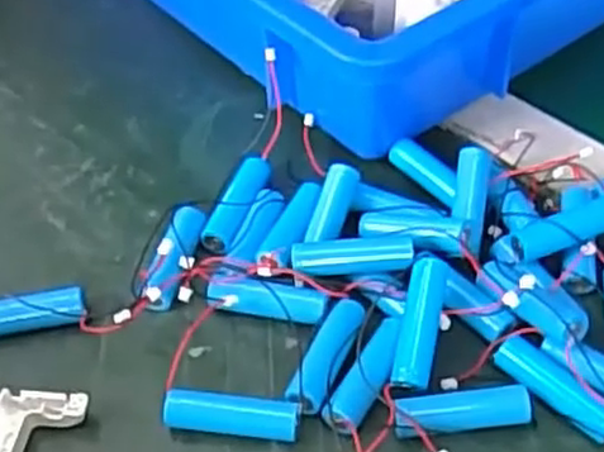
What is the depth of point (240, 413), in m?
0.314
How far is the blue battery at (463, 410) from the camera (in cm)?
31.8
